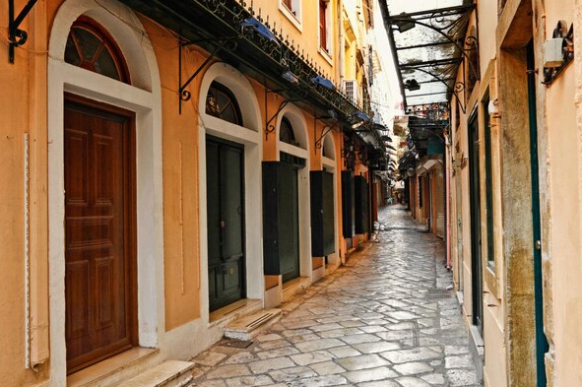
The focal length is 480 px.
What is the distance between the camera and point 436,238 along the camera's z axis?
65.5 feet

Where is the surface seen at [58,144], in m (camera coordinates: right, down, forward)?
(-1.87, -0.40, 3.86)

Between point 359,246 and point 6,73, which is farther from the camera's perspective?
point 359,246

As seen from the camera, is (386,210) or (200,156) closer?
(200,156)

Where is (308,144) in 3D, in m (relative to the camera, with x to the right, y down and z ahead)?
(0.39, -1.08, 10.61)

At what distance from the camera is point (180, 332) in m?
5.46

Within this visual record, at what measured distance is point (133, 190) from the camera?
5137mm

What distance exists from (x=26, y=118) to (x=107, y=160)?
1276 mm

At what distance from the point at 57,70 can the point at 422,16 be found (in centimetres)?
380

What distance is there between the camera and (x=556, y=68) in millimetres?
1977

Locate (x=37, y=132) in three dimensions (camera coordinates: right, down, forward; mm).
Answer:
(-1929, -465, 3653)

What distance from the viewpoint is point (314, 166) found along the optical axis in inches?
438

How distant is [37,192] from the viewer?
12.0 ft

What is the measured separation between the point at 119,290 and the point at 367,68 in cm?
1950

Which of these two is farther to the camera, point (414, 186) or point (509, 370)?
point (414, 186)

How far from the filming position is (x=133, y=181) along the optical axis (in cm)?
513

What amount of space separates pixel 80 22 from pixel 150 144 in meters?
1.33

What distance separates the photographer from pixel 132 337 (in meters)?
5.04

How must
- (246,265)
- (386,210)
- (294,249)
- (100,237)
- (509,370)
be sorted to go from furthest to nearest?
(386,210), (294,249), (246,265), (100,237), (509,370)

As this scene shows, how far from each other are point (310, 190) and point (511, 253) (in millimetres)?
7718

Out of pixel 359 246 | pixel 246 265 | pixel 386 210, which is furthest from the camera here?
pixel 386 210

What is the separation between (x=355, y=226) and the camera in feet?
53.1

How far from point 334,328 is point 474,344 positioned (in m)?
2.18
